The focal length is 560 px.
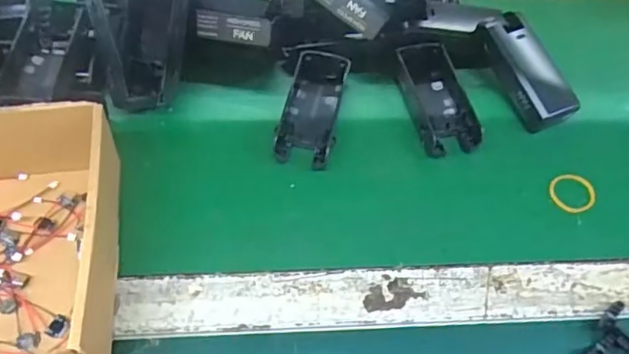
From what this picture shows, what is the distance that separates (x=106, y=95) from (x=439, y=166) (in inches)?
10.87

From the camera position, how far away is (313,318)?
37.9cm

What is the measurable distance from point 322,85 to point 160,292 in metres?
0.22

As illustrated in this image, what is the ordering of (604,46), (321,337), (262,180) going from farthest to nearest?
(604,46)
(262,180)
(321,337)

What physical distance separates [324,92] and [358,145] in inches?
2.36

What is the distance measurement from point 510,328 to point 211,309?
0.20 meters

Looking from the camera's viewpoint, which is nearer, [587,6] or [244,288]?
[244,288]

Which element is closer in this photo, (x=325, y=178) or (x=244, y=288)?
(x=244, y=288)

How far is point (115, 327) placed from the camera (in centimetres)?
36.6

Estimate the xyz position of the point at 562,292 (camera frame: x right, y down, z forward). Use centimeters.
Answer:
(17.6, 8.2, 40.1)

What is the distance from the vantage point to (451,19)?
19.76 inches

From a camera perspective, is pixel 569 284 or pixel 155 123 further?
pixel 155 123

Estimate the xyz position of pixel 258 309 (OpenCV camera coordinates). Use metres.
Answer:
(-0.038, 0.089, 0.379)

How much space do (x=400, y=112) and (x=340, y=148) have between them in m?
0.06

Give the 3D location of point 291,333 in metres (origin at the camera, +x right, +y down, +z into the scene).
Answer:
(-0.015, 0.104, 0.374)

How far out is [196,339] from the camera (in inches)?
14.51

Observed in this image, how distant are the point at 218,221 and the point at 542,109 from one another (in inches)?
10.97

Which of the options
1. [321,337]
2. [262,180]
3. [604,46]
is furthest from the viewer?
[604,46]

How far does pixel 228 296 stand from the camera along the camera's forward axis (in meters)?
0.38

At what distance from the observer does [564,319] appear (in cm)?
38.9

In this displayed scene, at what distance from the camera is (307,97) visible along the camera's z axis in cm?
48.6

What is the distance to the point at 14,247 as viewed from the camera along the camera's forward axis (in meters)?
0.38

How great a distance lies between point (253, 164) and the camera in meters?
0.46
